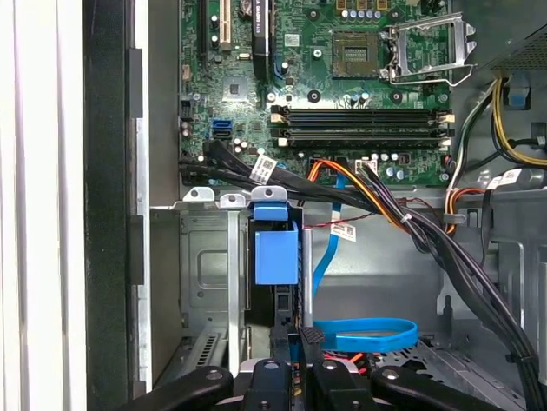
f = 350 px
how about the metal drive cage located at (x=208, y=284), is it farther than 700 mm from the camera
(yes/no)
no
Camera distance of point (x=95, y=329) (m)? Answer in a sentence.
The distance from the camera to point (x=95, y=329) is 0.150 m.
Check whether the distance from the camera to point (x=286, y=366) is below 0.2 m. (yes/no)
yes
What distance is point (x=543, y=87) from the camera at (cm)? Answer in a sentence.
The range from the camera to point (x=543, y=87) is 32.7 cm.
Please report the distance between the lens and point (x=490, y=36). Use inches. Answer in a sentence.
Point (x=490, y=36) has a depth from the camera of 10.6 in.
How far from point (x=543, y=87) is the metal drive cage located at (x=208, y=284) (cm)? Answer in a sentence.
The actual distance between the metal drive cage located at (x=208, y=284) and point (x=543, y=87) is close to 36.9 cm.
